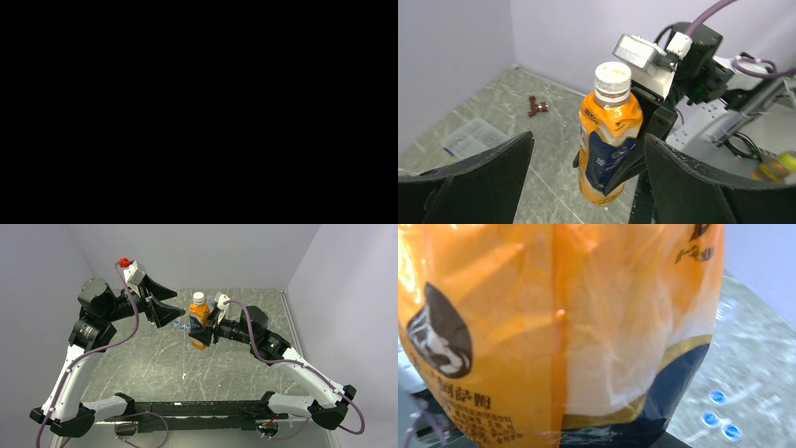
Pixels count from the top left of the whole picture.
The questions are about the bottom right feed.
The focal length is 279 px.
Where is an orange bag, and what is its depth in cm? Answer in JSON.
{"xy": [553, 347], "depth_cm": 5.4}
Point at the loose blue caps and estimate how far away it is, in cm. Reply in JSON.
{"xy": [711, 419], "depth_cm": 52.7}
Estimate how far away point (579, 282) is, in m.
0.051
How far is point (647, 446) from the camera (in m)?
0.080
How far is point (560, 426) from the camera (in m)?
0.063
